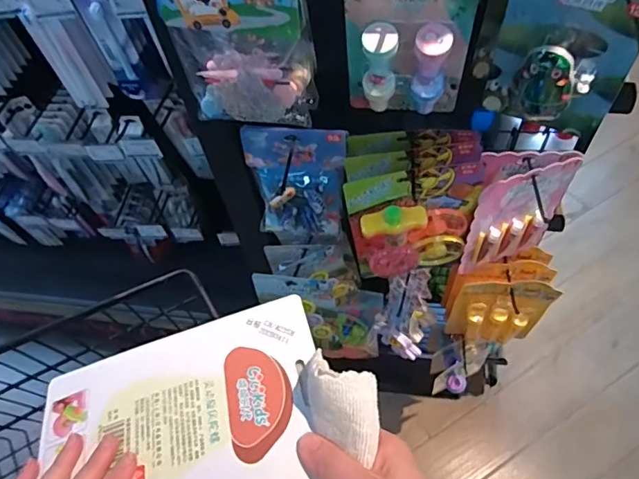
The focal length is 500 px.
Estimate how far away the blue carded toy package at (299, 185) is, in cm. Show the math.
Endpoints: (291, 128), (291, 244)
Actual size ≈ 15.2 cm
Size in pixels = 244 − 128 = 116 px
Distance = focal length × actual size ÷ size in pixels = 500 × 15.2 ÷ 116 = 65.5 cm
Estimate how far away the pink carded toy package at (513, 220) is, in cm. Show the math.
Endpoints: (458, 272), (582, 155)
Actual size ≈ 21.5 cm
Size in pixels = √((582 − 458)² + (272 − 155)²) = 170 px
Distance = focal length × actual size ÷ size in pixels = 500 × 21.5 ÷ 170 = 63.2 cm
